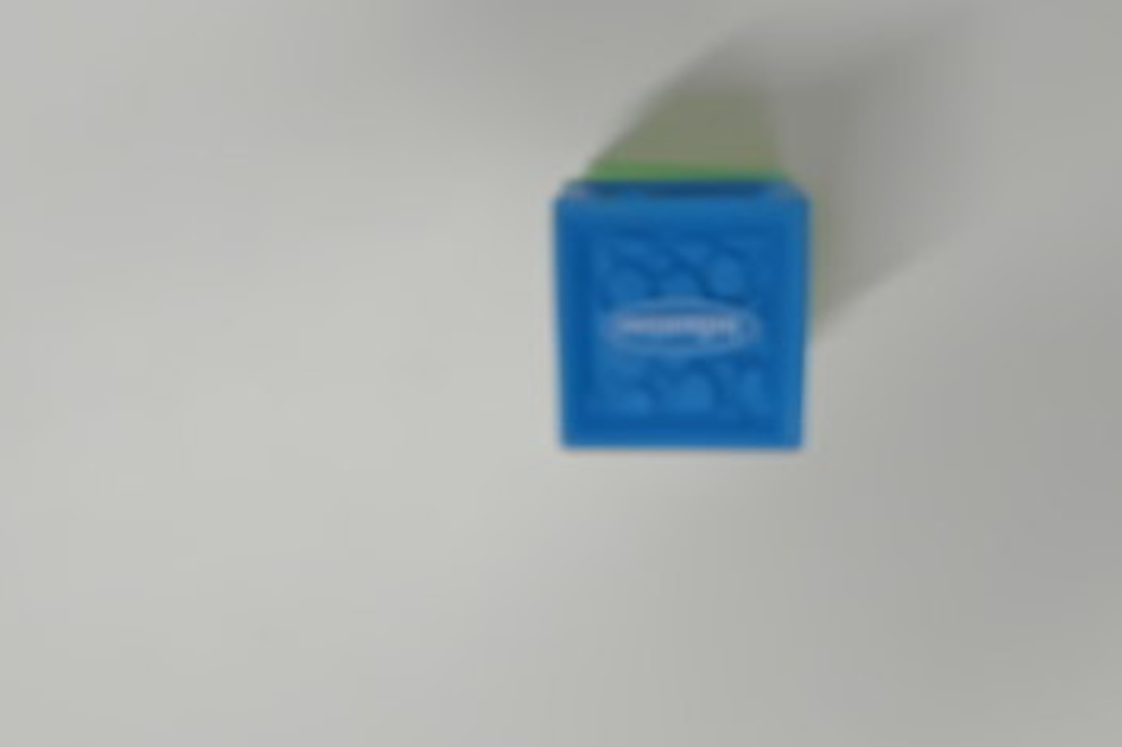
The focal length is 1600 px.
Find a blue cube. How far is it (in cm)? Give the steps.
Location: (681, 274)
Edges: (561, 313), (805, 313)
Span in the image = 805 - 561 = 244 px
True span ≈ 5.2 cm
Distance = focal length * true span / span in the image = 1600 * 5.2 / 244 = 34.1 cm
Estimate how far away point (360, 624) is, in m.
0.478
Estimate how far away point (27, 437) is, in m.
0.463
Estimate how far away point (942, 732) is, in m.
0.484
